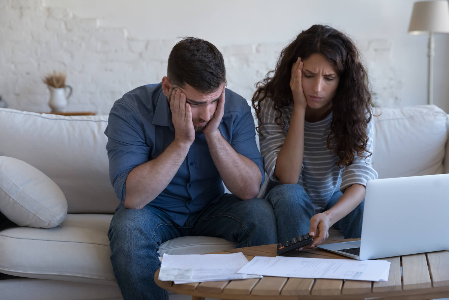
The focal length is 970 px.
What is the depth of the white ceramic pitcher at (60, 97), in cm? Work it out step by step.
Endpoints: (60, 87), (60, 112)
True size ~ 13.8 cm
Size in the image = 112 - 87 = 25 px
Depth = focal length * true size / size in the image = 970 * 13.8 / 25 = 535.4 cm
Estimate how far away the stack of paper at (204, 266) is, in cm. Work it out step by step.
Endpoints: (158, 277), (262, 275)
True size ~ 30.6 cm
Size in the image = sqrt((262 - 158)**2 + (277 - 275)**2) = 104 px
Depth = focal length * true size / size in the image = 970 * 30.6 / 104 = 285.4 cm
